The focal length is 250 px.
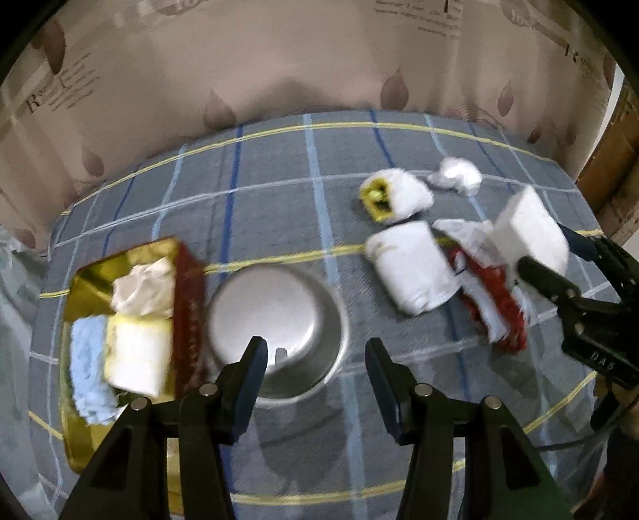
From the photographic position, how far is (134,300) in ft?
0.496

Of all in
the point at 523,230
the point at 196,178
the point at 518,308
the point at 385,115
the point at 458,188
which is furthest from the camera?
the point at 385,115

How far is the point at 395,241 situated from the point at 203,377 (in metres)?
0.200

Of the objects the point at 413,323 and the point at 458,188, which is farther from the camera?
the point at 458,188

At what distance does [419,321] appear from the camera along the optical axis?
0.198 meters

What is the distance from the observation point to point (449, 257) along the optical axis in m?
0.226

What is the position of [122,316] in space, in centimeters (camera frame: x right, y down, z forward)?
(-17.8, 3.8, 17.1)

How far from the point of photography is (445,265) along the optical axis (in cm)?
19.7

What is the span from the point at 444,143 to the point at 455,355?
0.331 m

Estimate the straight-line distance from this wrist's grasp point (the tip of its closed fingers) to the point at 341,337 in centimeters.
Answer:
6.9

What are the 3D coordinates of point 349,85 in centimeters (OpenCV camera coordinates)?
(5.3, -29.5, 29.4)

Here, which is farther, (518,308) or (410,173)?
(410,173)

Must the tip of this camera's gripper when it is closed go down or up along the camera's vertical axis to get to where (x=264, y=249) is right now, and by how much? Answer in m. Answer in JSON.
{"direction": "up", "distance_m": 0.060}

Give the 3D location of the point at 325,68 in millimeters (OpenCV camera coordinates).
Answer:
(15, -300, 261)

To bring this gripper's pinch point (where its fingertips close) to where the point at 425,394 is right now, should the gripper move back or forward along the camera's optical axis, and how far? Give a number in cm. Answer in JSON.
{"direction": "back", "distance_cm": 5.8}

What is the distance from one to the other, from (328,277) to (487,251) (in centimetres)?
15.4

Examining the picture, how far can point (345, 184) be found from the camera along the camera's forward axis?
277mm

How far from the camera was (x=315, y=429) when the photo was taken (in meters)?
0.162

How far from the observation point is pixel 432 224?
0.247 metres

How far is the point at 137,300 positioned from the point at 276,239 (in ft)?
0.478

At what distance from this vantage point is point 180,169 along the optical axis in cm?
30.9

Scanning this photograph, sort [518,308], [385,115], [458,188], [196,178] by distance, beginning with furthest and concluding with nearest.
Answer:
1. [385,115]
2. [196,178]
3. [458,188]
4. [518,308]

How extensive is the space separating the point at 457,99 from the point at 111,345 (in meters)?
0.615

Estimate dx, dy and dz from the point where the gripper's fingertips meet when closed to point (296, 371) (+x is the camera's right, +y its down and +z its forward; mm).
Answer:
(-12, 31, 28)

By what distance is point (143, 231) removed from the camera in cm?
26.1

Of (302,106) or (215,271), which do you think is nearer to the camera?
(215,271)

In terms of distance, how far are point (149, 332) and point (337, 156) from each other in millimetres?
301
